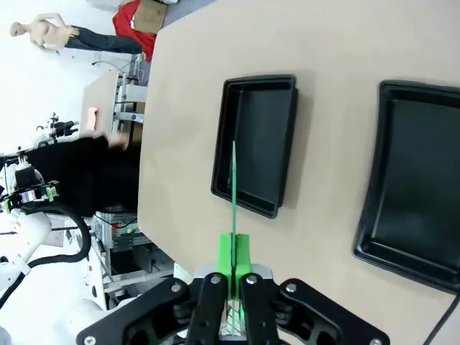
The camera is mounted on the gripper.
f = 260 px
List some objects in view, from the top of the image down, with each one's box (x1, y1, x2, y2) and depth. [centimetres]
1. red cloth: [113, 0, 156, 62]; 226.6 cm
2. cardboard box: [134, 0, 167, 34]; 231.4 cm
3. mannequin: [10, 13, 142, 54]; 184.1 cm
4. black plastic tray: [211, 75, 298, 218]; 38.3 cm
5. black plastic tray: [354, 80, 460, 293]; 22.7 cm

